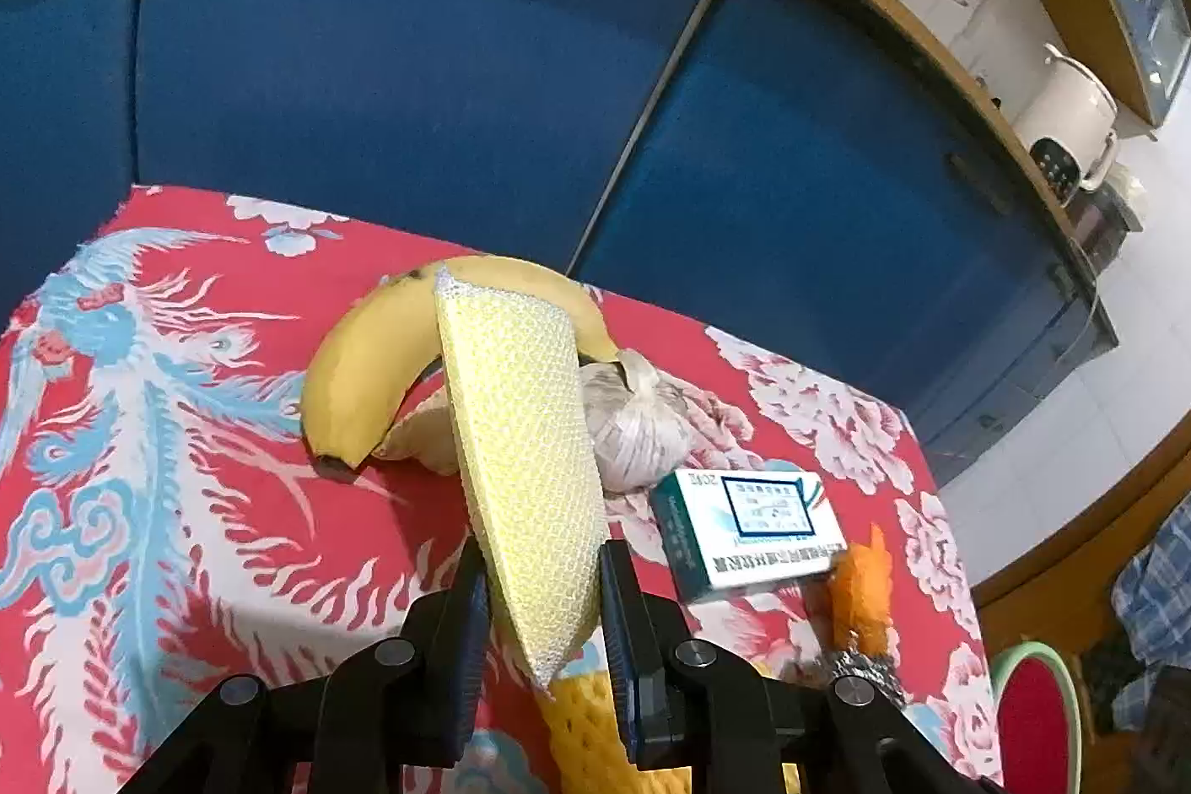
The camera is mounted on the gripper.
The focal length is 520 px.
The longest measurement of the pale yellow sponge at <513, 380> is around 8.3cm.
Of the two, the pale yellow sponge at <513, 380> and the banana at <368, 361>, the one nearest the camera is the pale yellow sponge.
